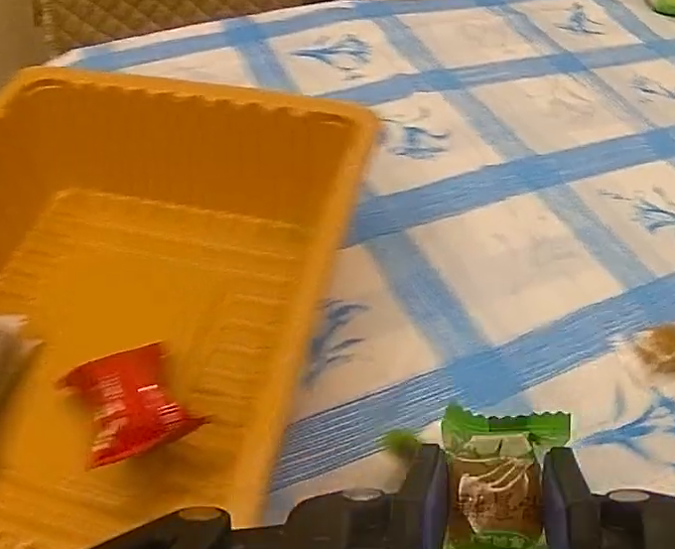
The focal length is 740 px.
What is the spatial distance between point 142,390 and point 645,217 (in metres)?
0.302

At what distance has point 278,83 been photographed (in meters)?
0.505

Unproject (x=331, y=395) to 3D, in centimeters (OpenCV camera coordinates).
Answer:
(-0.4, 5.3, 32.6)

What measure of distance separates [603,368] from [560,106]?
23.3cm

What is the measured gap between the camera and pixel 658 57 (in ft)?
1.851

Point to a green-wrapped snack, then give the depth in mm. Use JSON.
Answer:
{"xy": [494, 496], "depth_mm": 137}

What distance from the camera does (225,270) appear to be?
1.235ft

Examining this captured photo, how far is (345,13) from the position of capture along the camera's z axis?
1.919 feet

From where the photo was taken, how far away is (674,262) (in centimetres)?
38.7

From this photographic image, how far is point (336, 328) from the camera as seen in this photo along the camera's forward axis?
13.89 inches

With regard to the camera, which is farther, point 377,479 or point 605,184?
point 605,184

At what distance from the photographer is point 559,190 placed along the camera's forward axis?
429mm

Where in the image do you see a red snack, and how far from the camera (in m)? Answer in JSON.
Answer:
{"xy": [130, 403], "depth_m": 0.281}

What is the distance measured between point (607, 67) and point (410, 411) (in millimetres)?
366

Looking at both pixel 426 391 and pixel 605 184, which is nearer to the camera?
pixel 426 391

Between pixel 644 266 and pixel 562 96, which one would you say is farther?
pixel 562 96

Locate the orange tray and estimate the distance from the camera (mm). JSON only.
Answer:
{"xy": [139, 110], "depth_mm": 385}

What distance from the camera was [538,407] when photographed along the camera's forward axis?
319 mm

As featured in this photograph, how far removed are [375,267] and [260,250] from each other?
6.1cm

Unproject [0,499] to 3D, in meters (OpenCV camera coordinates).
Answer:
(-0.148, 0.092, 0.283)
